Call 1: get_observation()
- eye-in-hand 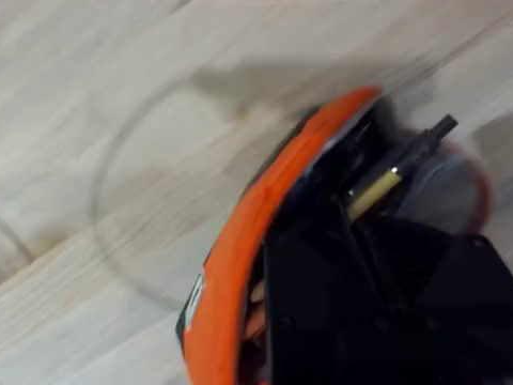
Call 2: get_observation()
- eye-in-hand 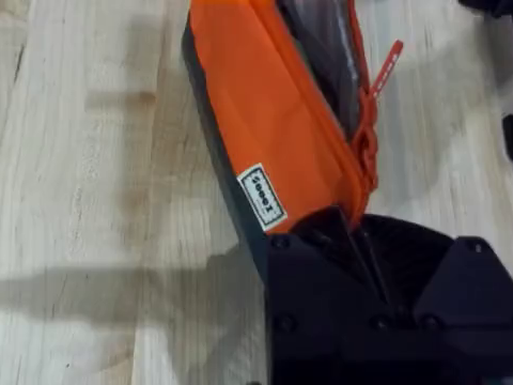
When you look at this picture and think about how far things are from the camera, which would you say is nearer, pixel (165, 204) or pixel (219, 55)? Pixel (219, 55).
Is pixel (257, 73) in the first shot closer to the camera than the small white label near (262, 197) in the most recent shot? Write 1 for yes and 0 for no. 0
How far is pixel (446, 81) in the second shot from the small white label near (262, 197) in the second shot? 0.259 m.
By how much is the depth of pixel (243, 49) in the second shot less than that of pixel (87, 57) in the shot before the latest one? 0.073 m.
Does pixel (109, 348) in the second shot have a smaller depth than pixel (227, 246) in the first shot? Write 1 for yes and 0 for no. 0
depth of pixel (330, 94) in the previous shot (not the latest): 0.275 m.
